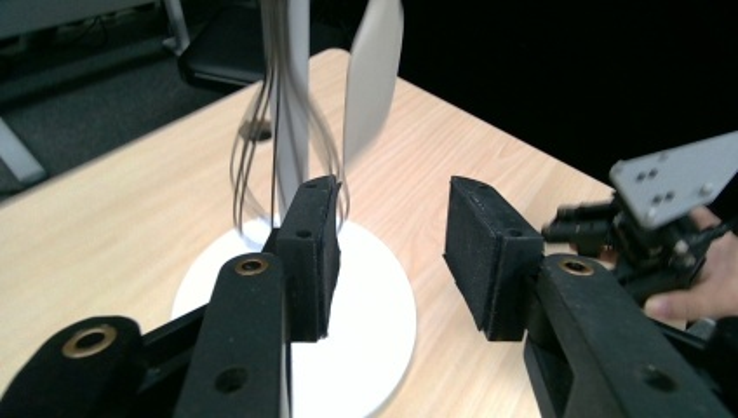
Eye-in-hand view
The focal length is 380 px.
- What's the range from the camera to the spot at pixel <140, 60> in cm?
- approx. 161.0 centimeters
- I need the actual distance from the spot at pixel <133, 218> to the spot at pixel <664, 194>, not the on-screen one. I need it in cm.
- approx. 45.5 centimeters
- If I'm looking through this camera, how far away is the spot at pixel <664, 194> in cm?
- approx. 24.4 centimeters
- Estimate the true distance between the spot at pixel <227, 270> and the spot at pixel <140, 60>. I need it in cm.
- approx. 192.5 centimeters
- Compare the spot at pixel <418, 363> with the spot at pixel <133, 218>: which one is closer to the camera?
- the spot at pixel <418, 363>
